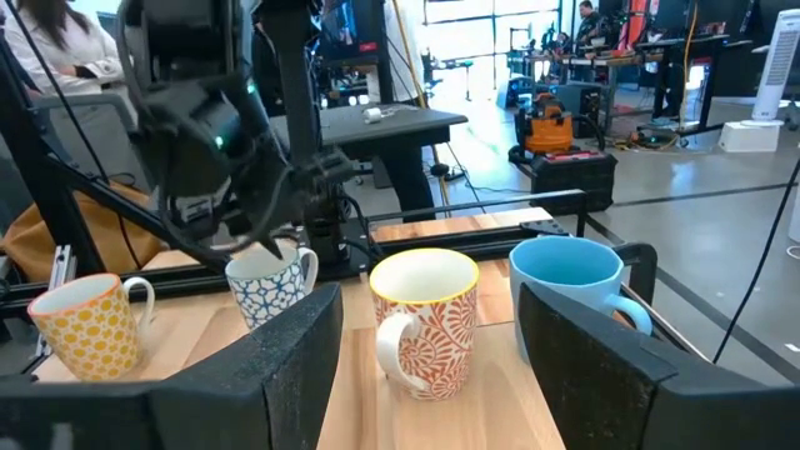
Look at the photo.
Q1. In pixel coordinates, is x of the blue-flowered mug at pixel column 270, row 281 minus x of the white handle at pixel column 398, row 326 negative or positive?
A1. negative

Q2. If someone named the wrong side of the blue-flowered mug at pixel column 270, row 281 for the white handle from the camera's view, which side would the error say: right or left?
A2. left

